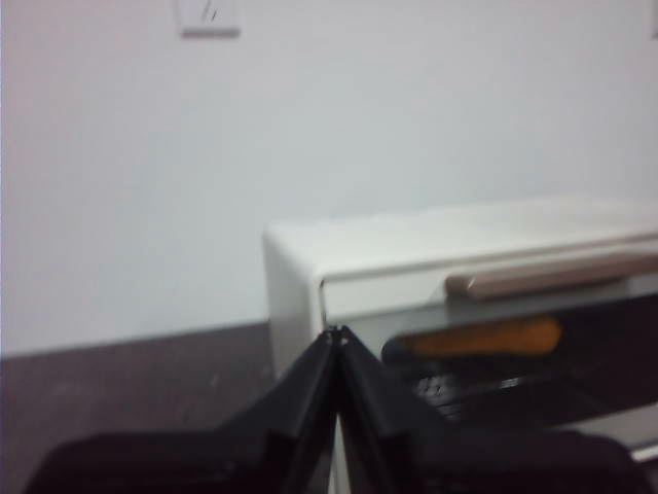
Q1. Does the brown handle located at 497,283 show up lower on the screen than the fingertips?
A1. No.

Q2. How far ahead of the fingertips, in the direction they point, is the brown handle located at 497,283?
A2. 14.6cm along the approach axis.

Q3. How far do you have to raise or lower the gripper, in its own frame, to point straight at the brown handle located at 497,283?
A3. Go 4.6cm down.

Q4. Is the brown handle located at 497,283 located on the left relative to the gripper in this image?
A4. no

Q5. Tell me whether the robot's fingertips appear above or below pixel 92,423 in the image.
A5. The robot's fingertips appear above pixel 92,423 in the image.

